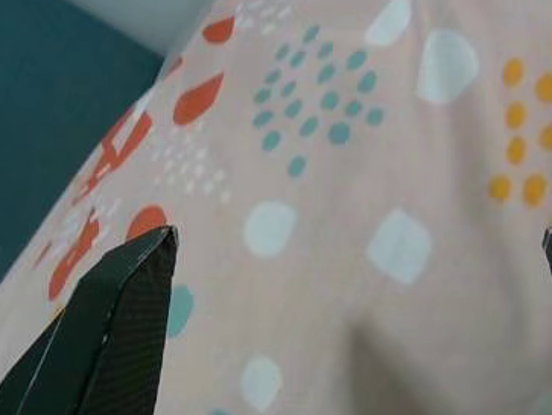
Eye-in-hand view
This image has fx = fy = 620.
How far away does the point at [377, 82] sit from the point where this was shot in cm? The point at [377, 82] sits about 17 cm away.
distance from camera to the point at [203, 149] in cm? Roughly 20 cm.
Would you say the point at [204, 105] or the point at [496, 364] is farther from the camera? The point at [204, 105] is further away.
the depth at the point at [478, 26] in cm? 16 cm from the camera.
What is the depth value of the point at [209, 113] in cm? It's about 21 cm away.
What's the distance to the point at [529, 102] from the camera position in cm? 15 cm, roughly.
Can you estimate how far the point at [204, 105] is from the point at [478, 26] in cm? 10 cm
